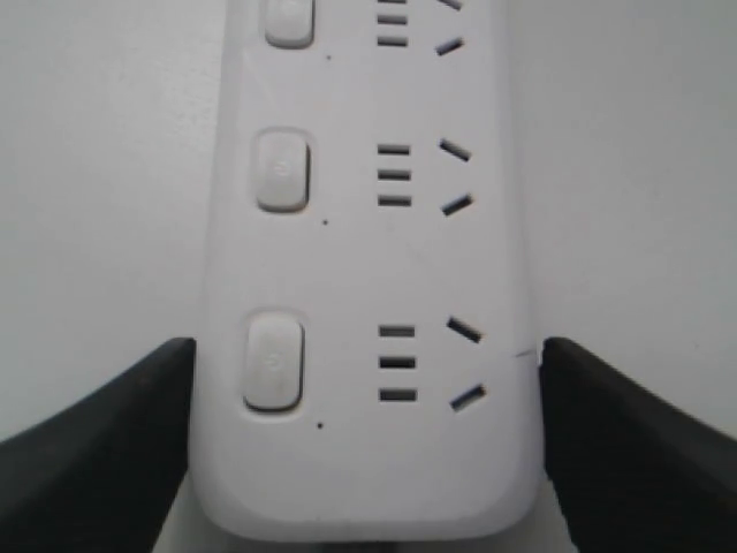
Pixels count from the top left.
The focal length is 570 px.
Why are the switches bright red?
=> They aren't red; they're white.
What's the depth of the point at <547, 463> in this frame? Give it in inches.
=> 4.7 inches
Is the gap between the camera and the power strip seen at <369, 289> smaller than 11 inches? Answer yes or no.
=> yes
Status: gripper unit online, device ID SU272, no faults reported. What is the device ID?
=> SU272
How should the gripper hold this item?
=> Grip it firmly by its two long sides, keeping clear of the switches and sockets.
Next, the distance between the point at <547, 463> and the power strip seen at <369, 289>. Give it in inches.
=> 2.0 inches
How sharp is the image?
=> The image is slightly soft and grainy, though the main shapes are clear.
